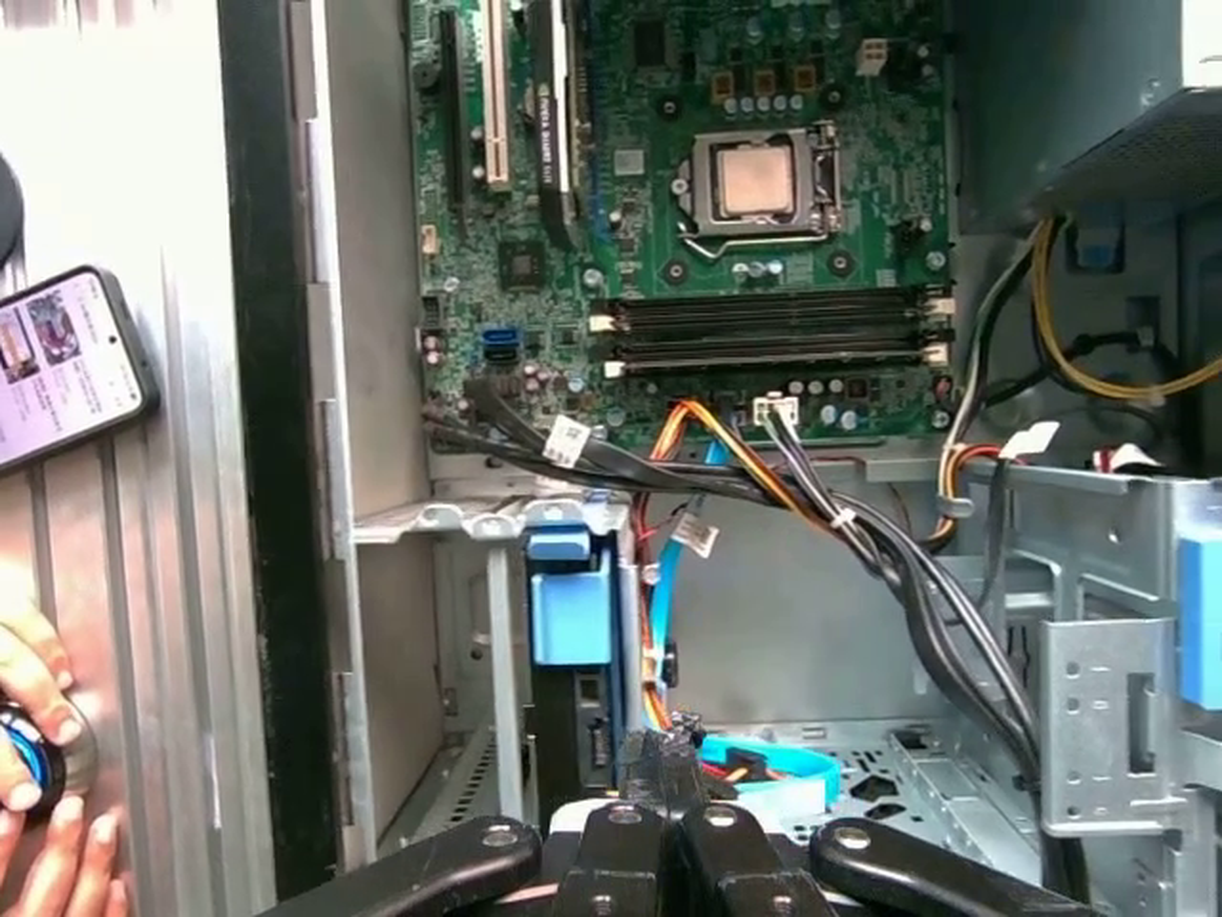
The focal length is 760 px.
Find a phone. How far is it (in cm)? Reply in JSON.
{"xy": [67, 365], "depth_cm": 37.0}
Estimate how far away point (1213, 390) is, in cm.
32.1
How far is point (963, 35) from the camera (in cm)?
33.6
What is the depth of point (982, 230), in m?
0.343
